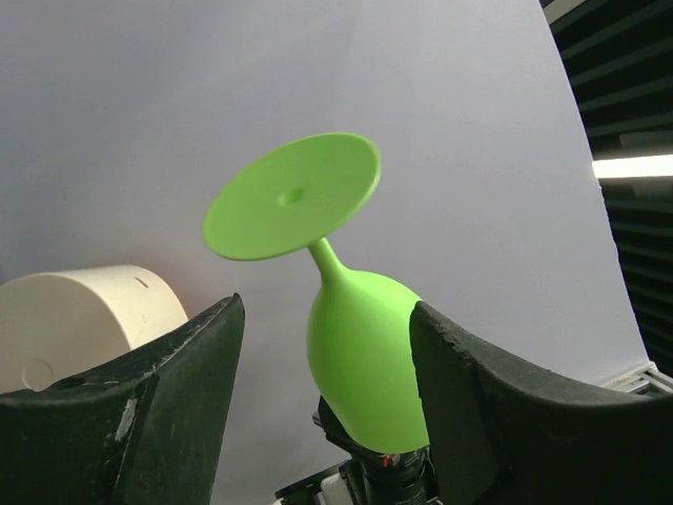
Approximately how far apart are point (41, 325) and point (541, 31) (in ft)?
2.598

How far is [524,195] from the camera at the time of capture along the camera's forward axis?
0.662m

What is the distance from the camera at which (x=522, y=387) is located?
7.0cm

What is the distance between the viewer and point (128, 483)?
7.0 cm

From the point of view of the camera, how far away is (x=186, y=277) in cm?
67.9

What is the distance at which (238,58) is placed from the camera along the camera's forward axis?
0.632 m

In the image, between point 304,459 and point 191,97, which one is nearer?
point 191,97

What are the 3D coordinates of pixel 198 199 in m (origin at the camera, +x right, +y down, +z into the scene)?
(-0.210, -0.090, 0.664)

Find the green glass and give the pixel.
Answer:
(363, 358)

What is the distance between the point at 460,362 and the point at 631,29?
217.9cm

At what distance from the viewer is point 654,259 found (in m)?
2.239

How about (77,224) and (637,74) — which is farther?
(637,74)

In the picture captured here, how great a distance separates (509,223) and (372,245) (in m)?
0.226

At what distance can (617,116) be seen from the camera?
6.407 feet

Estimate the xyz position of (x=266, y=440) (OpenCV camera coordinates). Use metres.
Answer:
(-0.109, 0.323, 0.718)

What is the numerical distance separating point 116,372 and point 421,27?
0.680 meters

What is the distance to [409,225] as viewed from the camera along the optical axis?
66.3 cm

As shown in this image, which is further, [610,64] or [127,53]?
[610,64]
